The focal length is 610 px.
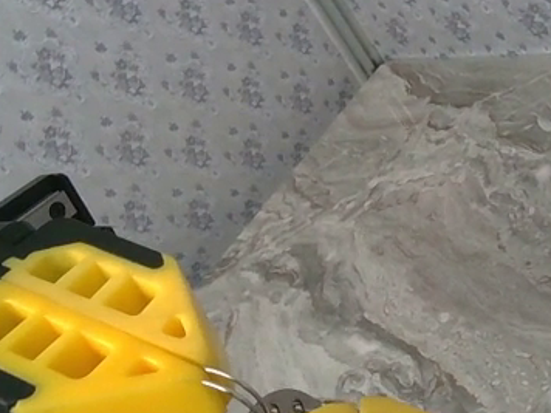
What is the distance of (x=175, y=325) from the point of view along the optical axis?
0.473 ft

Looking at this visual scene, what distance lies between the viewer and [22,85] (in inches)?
27.72

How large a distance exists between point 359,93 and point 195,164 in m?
0.258

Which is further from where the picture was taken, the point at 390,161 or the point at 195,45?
the point at 195,45

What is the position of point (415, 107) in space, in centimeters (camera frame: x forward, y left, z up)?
(75.9, -18.0, 12.7)

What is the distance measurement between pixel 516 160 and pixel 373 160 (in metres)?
0.194

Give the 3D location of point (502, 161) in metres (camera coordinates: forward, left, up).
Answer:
(0.594, -0.231, 0.046)

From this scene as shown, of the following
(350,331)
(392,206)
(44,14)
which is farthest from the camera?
(44,14)

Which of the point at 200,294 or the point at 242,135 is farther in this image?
the point at 242,135

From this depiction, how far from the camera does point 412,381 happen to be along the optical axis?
1.594ft

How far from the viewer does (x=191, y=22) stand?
0.796 m

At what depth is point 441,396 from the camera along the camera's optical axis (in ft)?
1.504

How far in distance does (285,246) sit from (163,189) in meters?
0.193

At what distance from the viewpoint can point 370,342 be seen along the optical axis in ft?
1.778

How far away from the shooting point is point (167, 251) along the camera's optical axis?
830 mm

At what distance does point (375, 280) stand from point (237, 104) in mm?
368

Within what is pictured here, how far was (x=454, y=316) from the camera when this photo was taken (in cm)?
50.4

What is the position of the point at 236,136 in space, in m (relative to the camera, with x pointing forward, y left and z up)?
(0.858, 0.053, 0.097)

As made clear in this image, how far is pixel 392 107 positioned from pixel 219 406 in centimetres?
70.2

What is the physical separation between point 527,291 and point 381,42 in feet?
1.775

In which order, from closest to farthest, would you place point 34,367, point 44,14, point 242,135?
1. point 34,367
2. point 44,14
3. point 242,135

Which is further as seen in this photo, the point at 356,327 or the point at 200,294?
the point at 200,294

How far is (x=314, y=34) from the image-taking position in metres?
0.901
